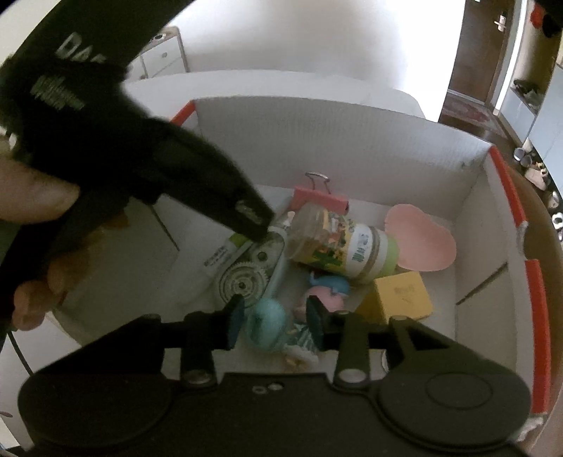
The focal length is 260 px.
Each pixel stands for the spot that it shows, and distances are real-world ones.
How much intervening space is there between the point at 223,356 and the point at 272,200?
0.512 feet

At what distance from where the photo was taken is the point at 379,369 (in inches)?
6.62

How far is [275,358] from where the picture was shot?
182 mm

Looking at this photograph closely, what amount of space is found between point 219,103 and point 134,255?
145 mm

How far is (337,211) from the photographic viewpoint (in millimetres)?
222

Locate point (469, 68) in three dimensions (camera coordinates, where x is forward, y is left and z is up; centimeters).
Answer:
(157.6, -185.7, 166.3)

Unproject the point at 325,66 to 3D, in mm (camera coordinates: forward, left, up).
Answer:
(952, -212, 762)

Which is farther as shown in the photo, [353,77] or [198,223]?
[353,77]

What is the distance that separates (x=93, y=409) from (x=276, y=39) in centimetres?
124.7

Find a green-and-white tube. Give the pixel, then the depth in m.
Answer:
(225, 253), 0.216 m

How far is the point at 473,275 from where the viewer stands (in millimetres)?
167

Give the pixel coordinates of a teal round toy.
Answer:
[267,327]

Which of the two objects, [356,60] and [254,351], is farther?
[356,60]

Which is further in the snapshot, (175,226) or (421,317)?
(175,226)

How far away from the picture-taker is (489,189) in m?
0.16

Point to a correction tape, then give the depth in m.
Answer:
(246, 278), 0.199 m

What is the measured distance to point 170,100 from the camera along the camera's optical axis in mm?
438

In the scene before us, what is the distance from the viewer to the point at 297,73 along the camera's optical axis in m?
0.45

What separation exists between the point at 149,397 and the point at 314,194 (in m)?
0.20

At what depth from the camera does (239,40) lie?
92.6 cm
